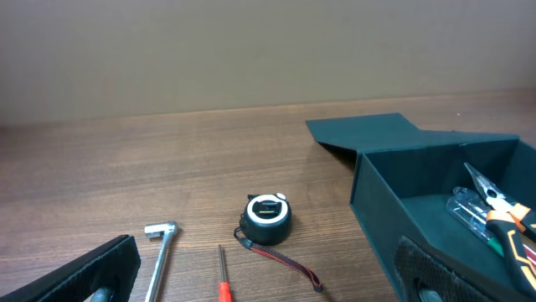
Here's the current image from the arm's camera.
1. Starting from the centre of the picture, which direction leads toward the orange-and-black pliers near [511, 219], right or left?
Right.
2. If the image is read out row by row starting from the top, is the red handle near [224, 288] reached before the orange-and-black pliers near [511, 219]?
No.
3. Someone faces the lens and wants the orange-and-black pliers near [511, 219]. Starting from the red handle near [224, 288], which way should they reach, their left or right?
Left.
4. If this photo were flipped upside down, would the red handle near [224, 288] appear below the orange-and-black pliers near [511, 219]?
No.
